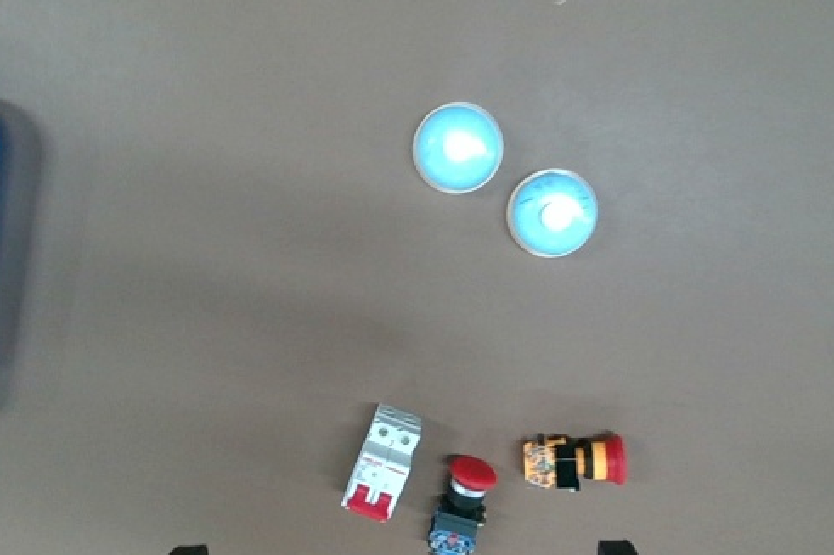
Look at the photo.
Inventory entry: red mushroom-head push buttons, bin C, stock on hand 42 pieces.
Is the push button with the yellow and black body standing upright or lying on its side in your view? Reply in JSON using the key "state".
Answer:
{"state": "lying on its side"}
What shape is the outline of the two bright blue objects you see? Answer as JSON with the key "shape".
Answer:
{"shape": "round"}
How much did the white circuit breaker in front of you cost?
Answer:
I can't tell what the circuit breaker cost from this photo.
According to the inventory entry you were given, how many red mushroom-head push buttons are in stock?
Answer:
The entry lists 42 pieces in stock.
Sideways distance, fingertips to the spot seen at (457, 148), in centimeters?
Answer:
Right by 2.1 centimeters
